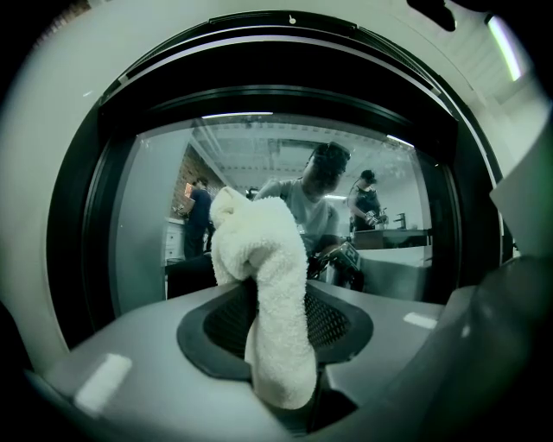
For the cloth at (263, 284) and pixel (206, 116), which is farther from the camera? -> Of the cloth at (263, 284) and pixel (206, 116), the more distant from the viewpoint is pixel (206, 116).
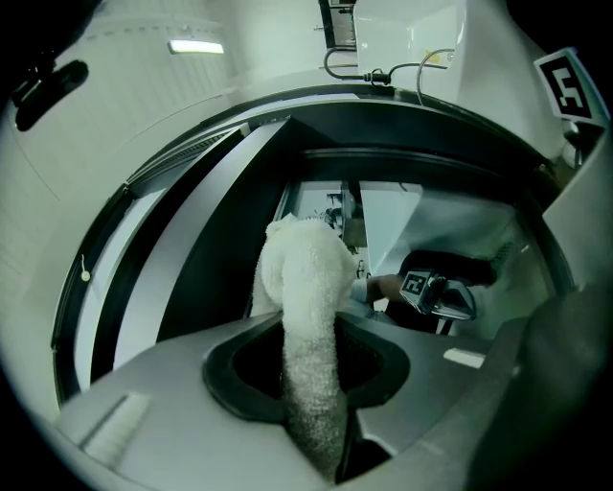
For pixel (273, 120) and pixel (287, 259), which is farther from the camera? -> Of pixel (273, 120) and pixel (287, 259), the more distant from the viewpoint is pixel (273, 120).
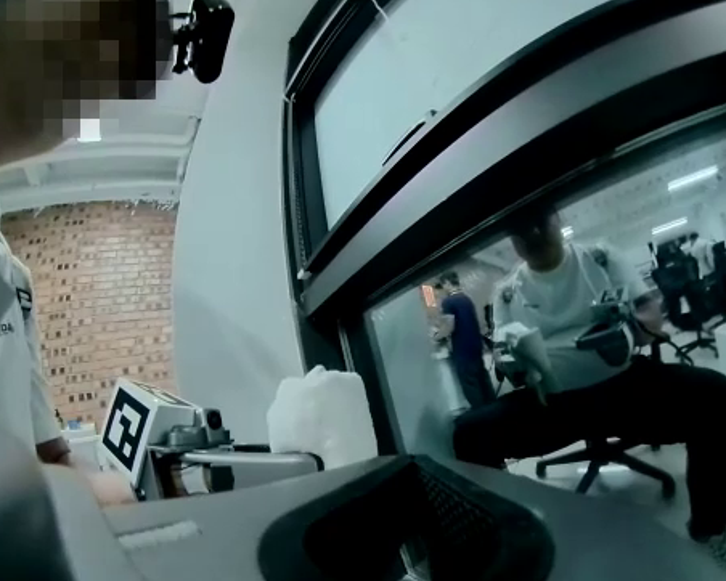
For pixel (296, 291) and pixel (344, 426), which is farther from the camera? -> Of pixel (296, 291) and pixel (344, 426), the more distant from the viewpoint is pixel (296, 291).
